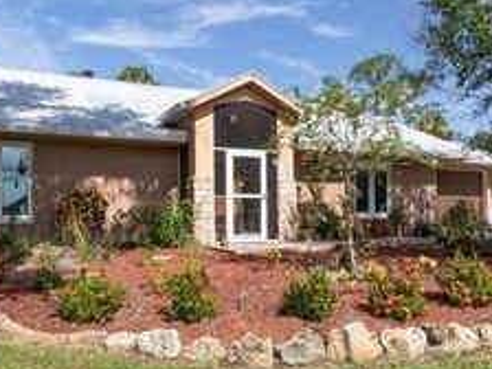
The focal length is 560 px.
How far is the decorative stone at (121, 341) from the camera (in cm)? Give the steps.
Edges: (104, 340), (137, 342)
Physical size ≈ 34.2 cm
Size in pixels = sqrt((137 - 104)^2 + (342 - 340)^2) = 33 px
Distance = focal length * physical size / size in pixels = 560 * 34.2 / 33 = 580.4 cm
